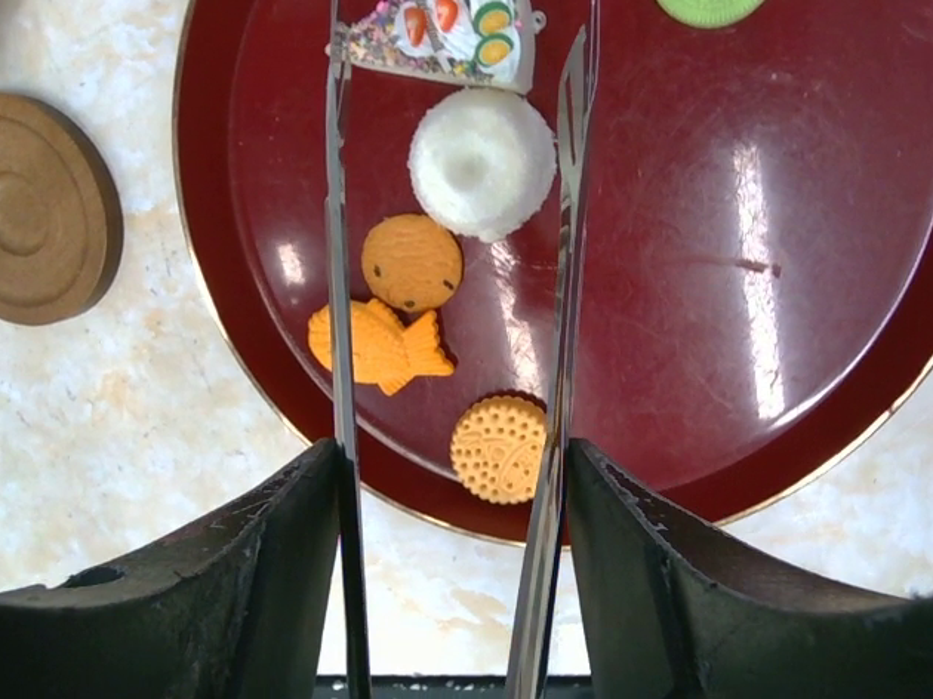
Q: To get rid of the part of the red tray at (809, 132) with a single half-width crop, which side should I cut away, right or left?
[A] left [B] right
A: [B]
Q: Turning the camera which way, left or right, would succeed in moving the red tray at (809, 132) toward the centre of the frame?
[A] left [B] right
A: [B]
